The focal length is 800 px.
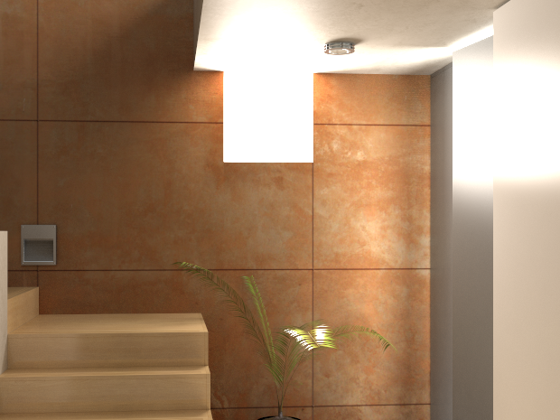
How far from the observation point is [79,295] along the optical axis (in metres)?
5.15

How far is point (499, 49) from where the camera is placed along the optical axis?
12.5 ft

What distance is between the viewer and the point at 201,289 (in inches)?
207

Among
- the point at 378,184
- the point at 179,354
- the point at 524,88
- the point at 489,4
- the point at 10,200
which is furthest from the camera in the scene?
the point at 378,184

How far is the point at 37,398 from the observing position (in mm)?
3890

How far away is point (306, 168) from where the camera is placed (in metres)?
5.38

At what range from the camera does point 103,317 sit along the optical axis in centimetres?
496

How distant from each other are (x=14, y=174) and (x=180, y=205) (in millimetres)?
1081

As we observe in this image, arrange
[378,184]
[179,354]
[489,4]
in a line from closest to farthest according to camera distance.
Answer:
[489,4], [179,354], [378,184]

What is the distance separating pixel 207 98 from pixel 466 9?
6.47 feet

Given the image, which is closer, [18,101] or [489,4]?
[489,4]

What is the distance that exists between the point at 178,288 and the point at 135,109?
1.21 meters

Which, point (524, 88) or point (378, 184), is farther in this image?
point (378, 184)

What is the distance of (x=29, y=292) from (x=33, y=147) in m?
0.97

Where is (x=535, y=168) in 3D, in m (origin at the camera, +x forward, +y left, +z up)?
(3.43, -1.07, 0.17)

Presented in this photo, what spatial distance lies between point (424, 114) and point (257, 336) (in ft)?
6.22

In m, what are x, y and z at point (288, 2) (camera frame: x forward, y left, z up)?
(3.75, -0.04, 0.96)

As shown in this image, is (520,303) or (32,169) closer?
(520,303)

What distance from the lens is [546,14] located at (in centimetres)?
334

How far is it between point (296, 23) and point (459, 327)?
191 cm

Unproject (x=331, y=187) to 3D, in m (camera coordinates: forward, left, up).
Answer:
(5.39, -0.34, 0.15)

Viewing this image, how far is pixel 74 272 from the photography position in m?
5.15

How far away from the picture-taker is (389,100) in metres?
5.46
